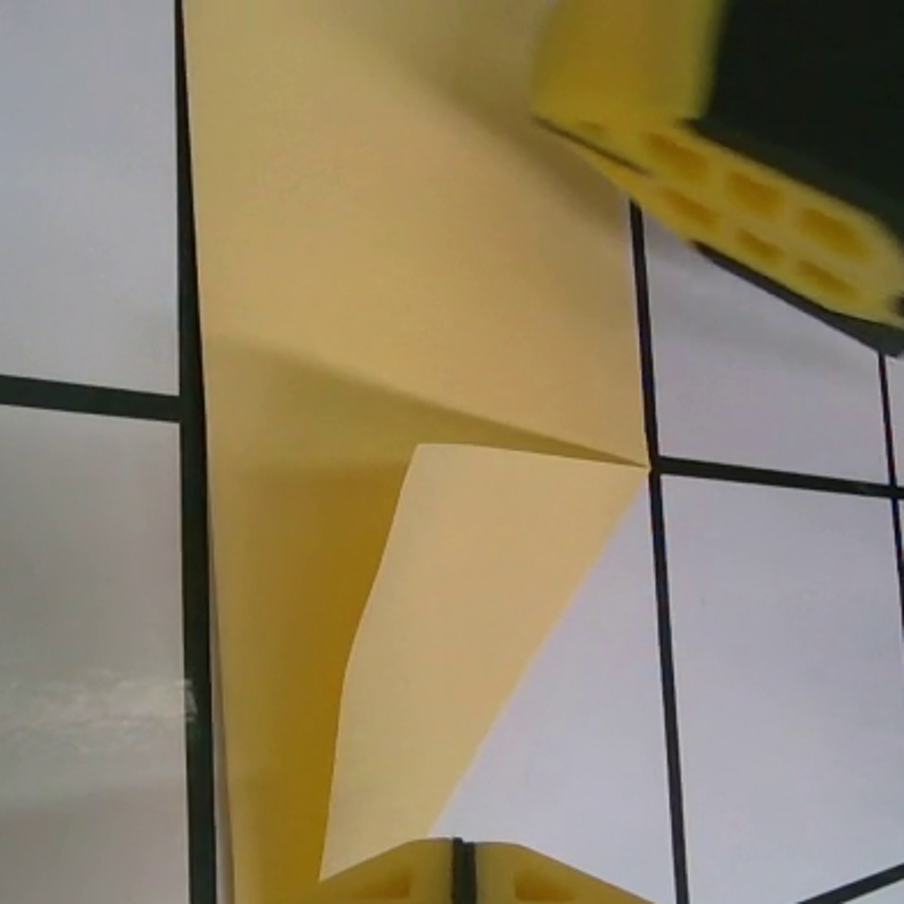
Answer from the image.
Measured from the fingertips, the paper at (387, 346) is 3.6 inches away.
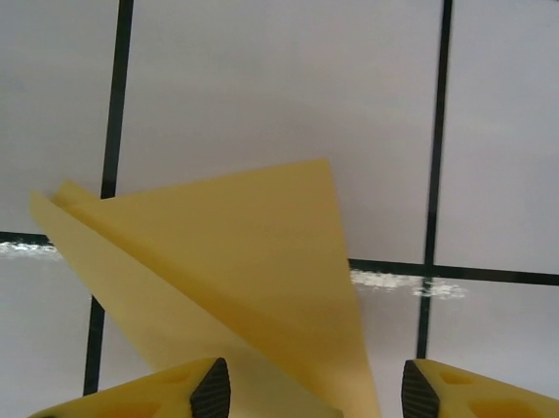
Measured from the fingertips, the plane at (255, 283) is 1.4 inches away.
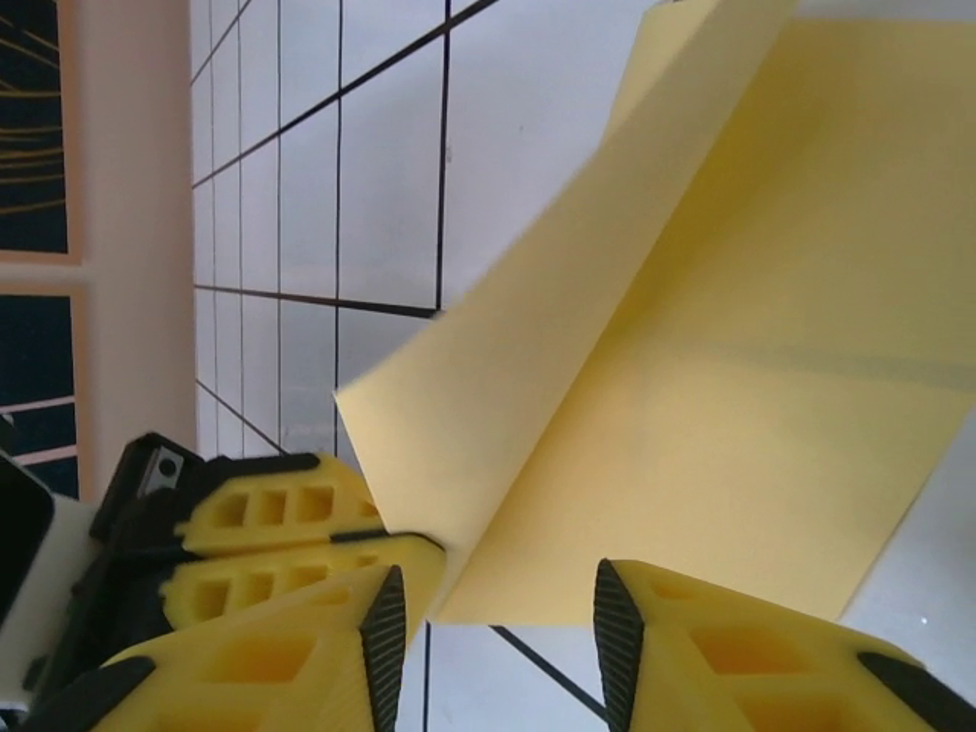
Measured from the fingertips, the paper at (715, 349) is 2.7 inches away.
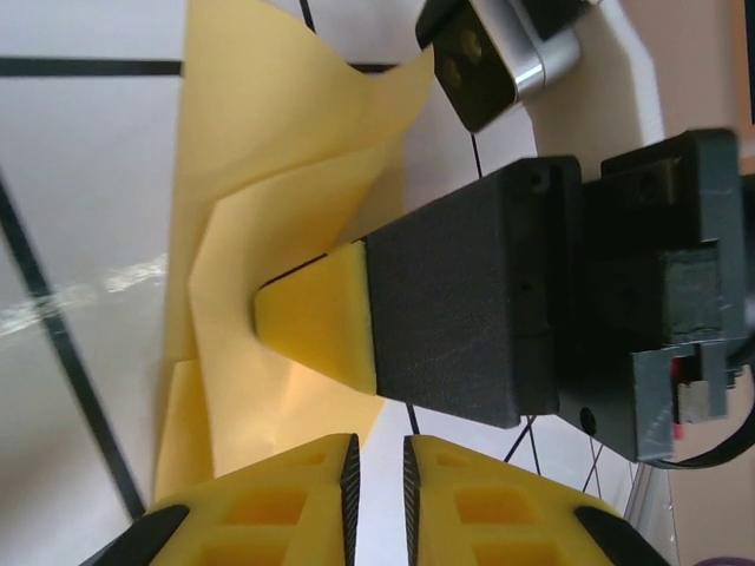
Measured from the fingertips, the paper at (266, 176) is 3.4 inches away.
